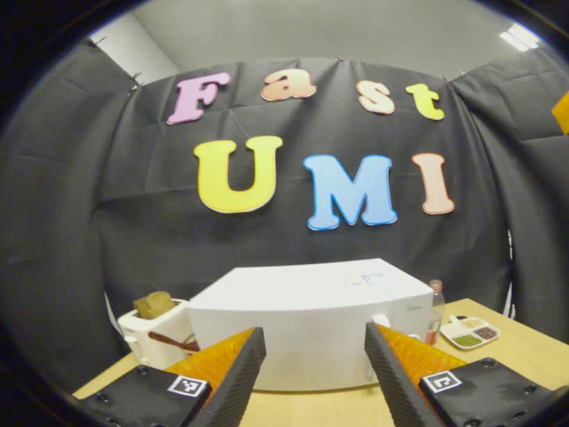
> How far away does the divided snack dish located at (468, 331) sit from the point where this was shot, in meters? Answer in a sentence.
The depth of the divided snack dish located at (468, 331) is 0.384 meters.
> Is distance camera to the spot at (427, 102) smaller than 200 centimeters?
yes
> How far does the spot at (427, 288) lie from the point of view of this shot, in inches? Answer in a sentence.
From the viewpoint of this photo, the spot at (427, 288) is 12.0 inches away.
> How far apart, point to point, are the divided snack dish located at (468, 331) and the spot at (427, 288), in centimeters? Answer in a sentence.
The segment joining the divided snack dish located at (468, 331) and the spot at (427, 288) has a length of 37.8 centimeters.
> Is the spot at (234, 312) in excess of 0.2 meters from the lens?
yes
